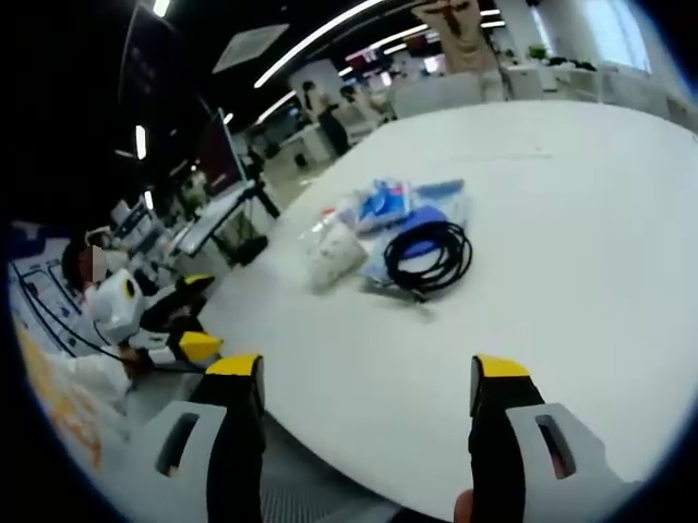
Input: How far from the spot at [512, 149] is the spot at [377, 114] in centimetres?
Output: around 251.9 cm
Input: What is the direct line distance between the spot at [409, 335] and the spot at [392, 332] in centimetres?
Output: around 2.1 cm
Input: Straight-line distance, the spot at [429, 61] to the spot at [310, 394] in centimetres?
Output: around 375.8 cm
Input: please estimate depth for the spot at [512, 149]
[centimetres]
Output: around 39.7 cm
